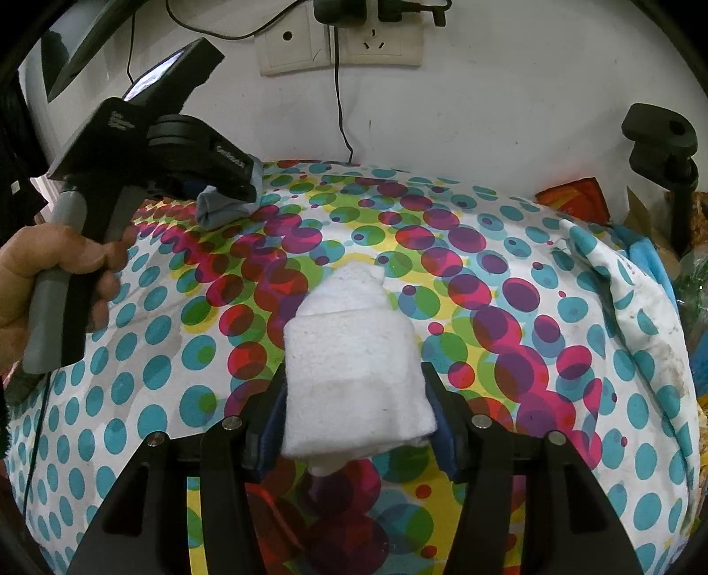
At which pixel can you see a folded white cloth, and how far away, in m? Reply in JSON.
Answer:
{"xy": [351, 358], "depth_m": 0.092}

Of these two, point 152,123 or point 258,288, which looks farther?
point 258,288

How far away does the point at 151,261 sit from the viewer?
202mm

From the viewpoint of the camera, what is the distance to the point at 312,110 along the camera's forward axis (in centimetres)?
23.7

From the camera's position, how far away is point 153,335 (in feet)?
0.493

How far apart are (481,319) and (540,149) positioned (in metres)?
0.192

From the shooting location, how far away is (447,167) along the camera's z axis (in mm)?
242

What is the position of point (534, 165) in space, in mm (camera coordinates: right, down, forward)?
(178, -133, 199)

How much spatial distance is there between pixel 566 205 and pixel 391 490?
0.289m

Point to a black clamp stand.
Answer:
(664,146)

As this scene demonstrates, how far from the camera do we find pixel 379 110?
218mm

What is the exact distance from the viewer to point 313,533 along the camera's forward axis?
0.082 metres

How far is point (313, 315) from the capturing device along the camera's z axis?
0.103 metres

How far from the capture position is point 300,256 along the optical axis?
7.32 inches

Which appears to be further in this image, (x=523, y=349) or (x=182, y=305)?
(x=182, y=305)

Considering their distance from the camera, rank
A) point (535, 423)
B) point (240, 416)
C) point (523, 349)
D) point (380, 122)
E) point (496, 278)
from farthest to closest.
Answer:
point (380, 122), point (496, 278), point (523, 349), point (535, 423), point (240, 416)

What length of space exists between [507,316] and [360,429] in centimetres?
11.4

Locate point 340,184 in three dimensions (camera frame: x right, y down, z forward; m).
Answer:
(-0.013, -0.113, 0.248)

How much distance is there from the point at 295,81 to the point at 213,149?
0.175 m
